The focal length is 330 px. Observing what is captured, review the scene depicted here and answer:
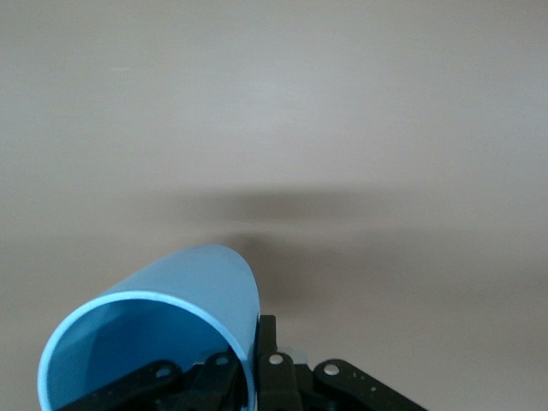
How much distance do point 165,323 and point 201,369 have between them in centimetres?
8.8

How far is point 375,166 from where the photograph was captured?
0.304 meters

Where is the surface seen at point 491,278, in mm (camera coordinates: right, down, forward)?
(208, 68, 320)

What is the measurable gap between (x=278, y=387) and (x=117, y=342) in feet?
0.331

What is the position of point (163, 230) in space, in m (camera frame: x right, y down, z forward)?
(-0.104, 0.020, 0.305)

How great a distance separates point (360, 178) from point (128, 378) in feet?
0.803

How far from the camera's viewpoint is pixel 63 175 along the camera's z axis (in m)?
0.294

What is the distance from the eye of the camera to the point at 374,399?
9.5cm

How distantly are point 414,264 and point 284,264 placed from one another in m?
0.124

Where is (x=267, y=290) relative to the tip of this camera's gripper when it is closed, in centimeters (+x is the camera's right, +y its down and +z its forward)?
(0.2, 1.6, 15.4)

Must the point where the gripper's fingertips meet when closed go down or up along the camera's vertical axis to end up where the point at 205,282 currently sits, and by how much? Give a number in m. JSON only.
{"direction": "up", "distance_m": 0.031}

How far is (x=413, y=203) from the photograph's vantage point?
1.000 ft

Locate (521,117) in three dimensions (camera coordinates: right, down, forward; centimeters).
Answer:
(22.0, -8.2, 29.4)

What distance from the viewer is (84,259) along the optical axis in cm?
31.0

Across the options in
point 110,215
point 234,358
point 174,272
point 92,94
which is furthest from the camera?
point 110,215

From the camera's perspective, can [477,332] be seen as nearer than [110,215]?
No

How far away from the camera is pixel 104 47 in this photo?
0.908 feet

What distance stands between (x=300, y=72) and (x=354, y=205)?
0.418 feet

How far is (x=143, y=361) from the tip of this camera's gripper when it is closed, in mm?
63

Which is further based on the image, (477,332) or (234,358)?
(477,332)

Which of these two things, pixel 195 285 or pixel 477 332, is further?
pixel 477 332

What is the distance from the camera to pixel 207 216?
303 mm

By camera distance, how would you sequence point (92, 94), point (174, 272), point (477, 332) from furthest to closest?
point (477, 332)
point (92, 94)
point (174, 272)

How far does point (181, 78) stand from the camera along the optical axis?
11.19 inches

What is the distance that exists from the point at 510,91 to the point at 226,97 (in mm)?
252

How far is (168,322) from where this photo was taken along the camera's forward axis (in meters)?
0.193

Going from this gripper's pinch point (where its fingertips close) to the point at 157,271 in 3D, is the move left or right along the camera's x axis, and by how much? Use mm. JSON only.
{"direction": "left", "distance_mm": 41}
